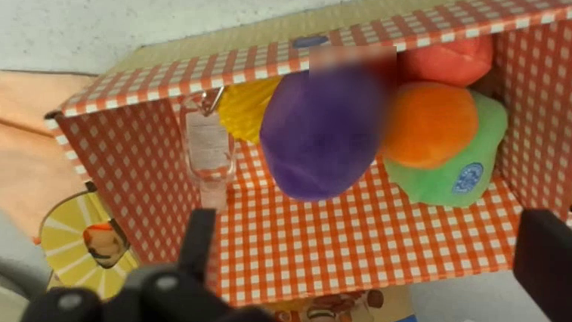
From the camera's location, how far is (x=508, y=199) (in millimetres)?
383

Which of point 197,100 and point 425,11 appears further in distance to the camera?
point 197,100

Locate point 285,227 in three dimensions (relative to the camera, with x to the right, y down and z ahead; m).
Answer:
(-0.001, 0.048, 0.405)

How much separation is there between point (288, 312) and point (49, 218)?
0.632 feet

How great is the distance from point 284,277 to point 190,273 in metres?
0.263

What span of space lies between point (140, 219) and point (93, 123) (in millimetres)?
73

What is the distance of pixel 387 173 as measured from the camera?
1.368 feet

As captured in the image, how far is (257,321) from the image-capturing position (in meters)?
0.096

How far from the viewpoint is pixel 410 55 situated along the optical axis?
31.3 cm

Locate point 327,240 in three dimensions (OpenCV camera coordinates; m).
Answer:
(0.029, 0.056, 0.391)

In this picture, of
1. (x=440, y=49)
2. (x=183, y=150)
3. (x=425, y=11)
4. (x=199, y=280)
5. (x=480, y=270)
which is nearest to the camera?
(x=199, y=280)

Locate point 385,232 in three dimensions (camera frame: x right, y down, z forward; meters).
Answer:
(0.068, 0.049, 0.386)

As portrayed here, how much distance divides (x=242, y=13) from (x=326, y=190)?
13.1 cm

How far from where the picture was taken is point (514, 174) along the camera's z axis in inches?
14.70

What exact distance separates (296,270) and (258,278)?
0.027 metres

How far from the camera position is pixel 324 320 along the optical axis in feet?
1.352

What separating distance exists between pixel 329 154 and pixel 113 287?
16.3cm

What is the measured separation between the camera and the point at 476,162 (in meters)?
0.347

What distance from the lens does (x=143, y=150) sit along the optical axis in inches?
13.70

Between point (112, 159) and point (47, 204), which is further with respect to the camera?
point (47, 204)

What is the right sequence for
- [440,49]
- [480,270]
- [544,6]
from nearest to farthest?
1. [544,6]
2. [440,49]
3. [480,270]

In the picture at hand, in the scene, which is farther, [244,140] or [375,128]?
[244,140]

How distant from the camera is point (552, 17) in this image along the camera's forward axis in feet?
0.813
